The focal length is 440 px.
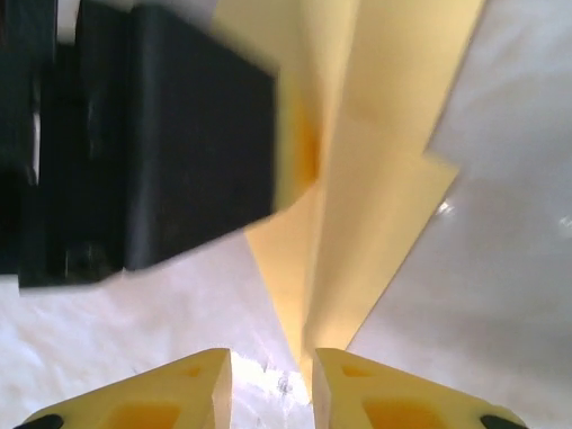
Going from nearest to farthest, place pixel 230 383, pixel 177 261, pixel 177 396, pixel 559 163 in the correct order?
pixel 177 396 → pixel 230 383 → pixel 559 163 → pixel 177 261

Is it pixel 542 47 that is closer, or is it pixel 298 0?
pixel 542 47

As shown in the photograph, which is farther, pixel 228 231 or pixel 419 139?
pixel 419 139

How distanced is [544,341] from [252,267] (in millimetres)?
94

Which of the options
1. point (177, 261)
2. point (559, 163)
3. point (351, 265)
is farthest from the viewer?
point (177, 261)

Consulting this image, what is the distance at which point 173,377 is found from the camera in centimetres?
7.6

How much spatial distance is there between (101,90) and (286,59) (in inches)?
3.51

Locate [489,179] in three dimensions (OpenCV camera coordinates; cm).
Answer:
(6.0, -1.0, 13.2)

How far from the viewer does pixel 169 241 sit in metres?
0.089

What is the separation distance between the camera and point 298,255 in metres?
0.156

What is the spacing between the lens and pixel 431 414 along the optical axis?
6.8 centimetres

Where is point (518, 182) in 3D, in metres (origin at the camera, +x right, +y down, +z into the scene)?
(0.067, -0.009, 0.129)

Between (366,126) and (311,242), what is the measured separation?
4.3 centimetres

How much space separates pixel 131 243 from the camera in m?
0.088

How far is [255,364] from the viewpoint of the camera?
0.163 meters

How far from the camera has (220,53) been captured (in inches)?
3.72

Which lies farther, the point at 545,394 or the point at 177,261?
the point at 177,261

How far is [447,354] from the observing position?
137mm

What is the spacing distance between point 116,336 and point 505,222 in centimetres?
15.8

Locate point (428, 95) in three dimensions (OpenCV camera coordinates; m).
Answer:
(0.044, -0.037, 0.139)

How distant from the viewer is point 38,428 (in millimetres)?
60

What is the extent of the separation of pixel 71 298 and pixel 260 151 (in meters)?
0.147

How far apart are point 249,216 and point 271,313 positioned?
6.9 cm
